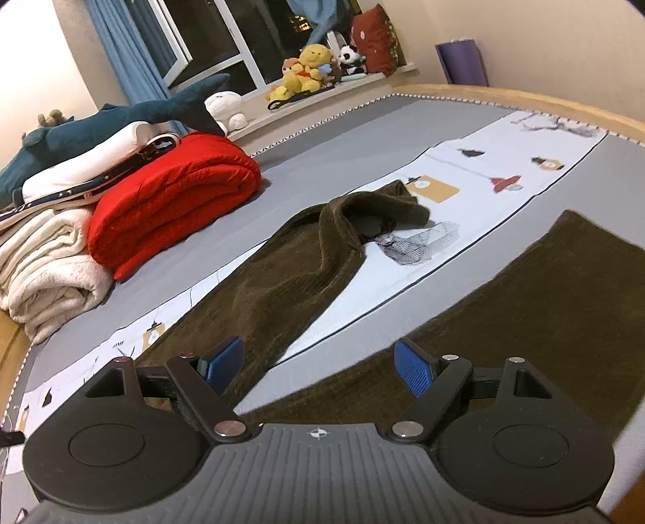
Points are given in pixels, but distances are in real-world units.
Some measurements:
distance point (163,329) to point (390,58) - 148.4 cm
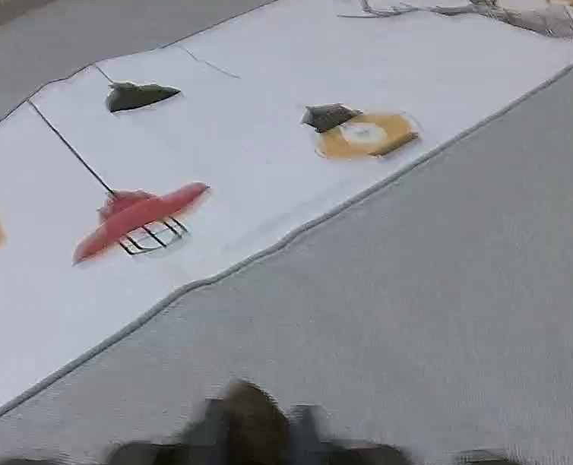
distance point (479,321) to point (374,74) - 23.1 cm
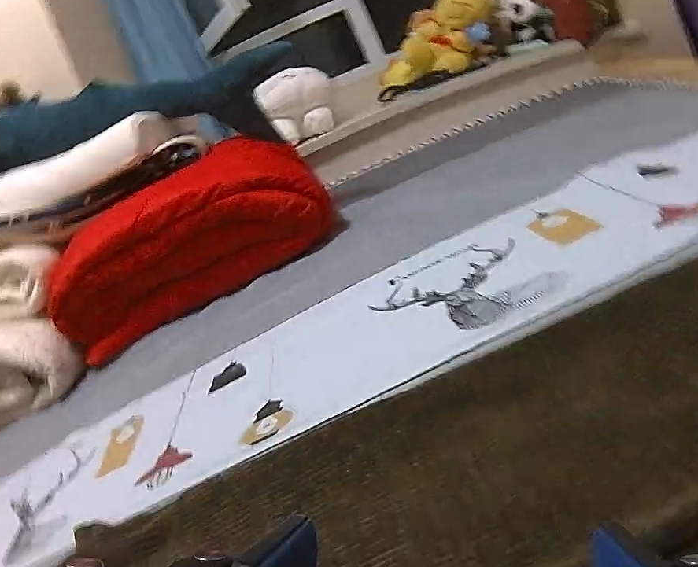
distance point (475,35) to point (433,167) - 62.5 cm
